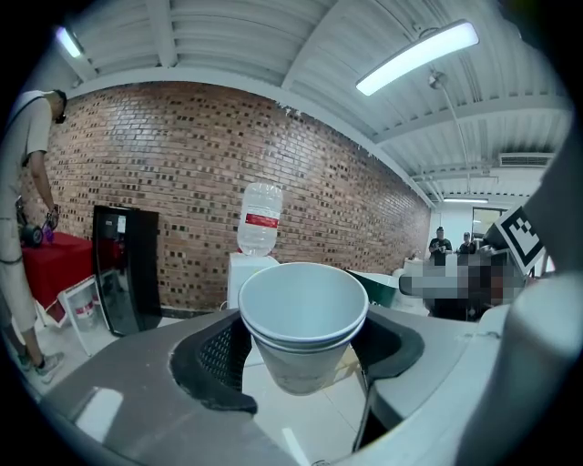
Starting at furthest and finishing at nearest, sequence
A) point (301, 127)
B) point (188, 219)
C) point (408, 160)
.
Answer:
point (408, 160) → point (301, 127) → point (188, 219)

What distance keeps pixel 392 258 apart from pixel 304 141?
8.261 ft

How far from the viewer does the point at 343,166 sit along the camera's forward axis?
157.1 centimetres

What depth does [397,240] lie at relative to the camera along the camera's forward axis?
7.621ft

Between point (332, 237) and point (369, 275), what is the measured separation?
0.94 meters

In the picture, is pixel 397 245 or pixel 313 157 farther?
pixel 397 245

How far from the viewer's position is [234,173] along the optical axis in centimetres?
111.2

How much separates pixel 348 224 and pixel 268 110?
1615 mm

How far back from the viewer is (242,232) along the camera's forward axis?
74.6cm

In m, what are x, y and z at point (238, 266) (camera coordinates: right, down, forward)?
(-0.282, 0.158, 0.668)

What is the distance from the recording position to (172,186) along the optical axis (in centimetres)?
91.2

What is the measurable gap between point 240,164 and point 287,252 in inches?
38.20

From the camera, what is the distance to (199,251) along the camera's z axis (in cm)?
107.9

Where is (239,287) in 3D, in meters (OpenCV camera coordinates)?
(-0.286, 0.273, 0.673)

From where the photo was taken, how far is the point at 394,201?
7.042ft

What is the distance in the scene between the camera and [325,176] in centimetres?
148.3

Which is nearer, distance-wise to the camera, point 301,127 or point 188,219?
point 188,219

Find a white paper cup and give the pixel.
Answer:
(303,313)
